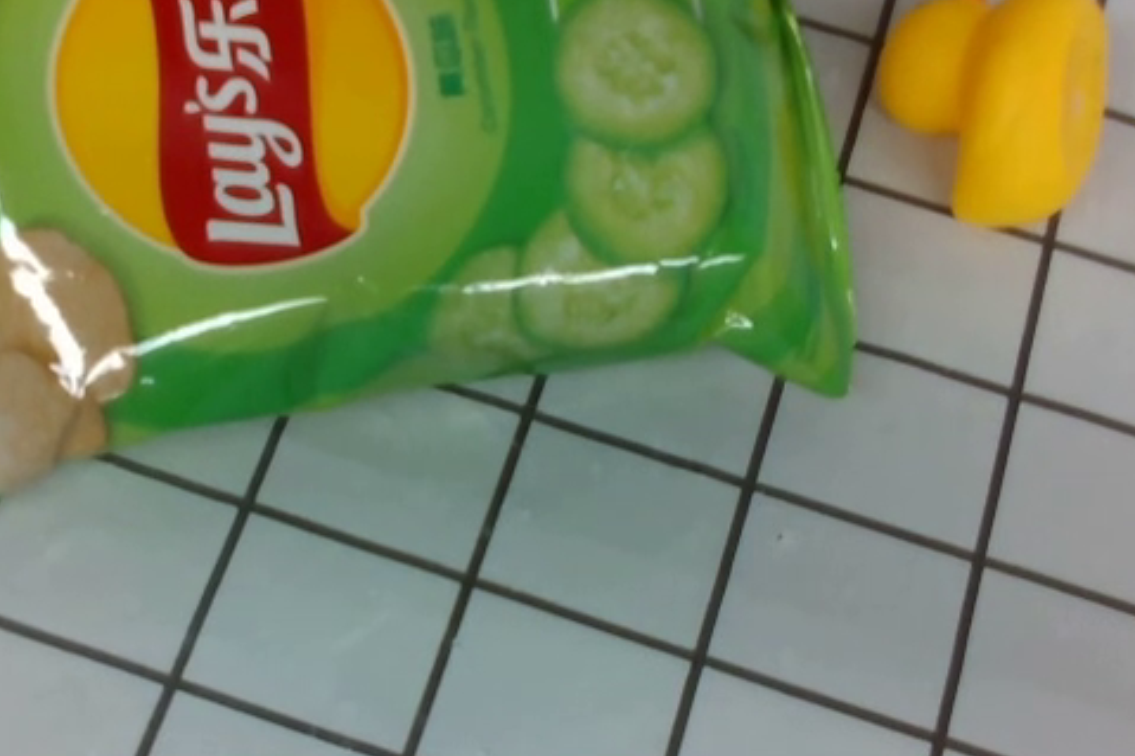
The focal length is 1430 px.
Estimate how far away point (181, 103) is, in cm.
25.9
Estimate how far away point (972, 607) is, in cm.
29.2
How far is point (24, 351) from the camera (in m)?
0.26
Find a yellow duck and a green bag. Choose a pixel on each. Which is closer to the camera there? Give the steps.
Yellow duck: at (1010, 74), depth ≈ 29.6 cm
Green bag: at (195, 193), depth ≈ 25.7 cm
Depths: 25.7 < 29.6
Closer: green bag
